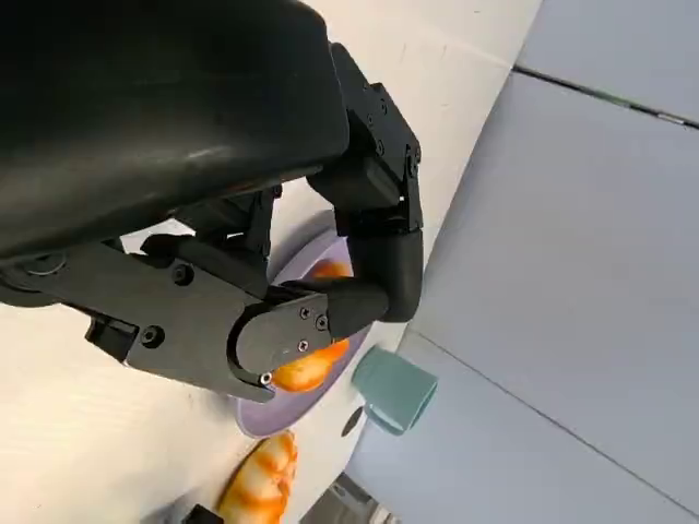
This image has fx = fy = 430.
From this photo, how wide is the mug? A rough figure will do.
10 centimetres
Camera distance of the plate? A rough figure will do.
37 centimetres
i need the depth for the table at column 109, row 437
A rough figure will do.
24 centimetres
Distance, the plate at column 279, row 409 to the mug at column 393, row 386? A rough figure will do.
18 centimetres
